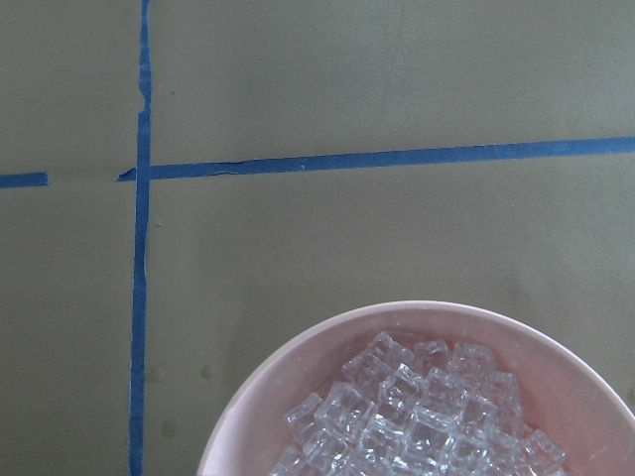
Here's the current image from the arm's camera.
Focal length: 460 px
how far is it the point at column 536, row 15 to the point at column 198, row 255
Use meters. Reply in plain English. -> 0.28 meters or so.
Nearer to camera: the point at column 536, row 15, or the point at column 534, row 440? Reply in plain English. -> Pretty sure it's the point at column 534, row 440.
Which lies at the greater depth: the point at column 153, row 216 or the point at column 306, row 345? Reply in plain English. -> The more distant is the point at column 153, row 216.
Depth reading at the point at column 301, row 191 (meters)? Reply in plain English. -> It's 0.31 meters away.
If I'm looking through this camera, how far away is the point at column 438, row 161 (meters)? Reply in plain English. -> Its depth is about 0.31 meters.
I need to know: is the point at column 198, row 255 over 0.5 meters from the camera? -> no
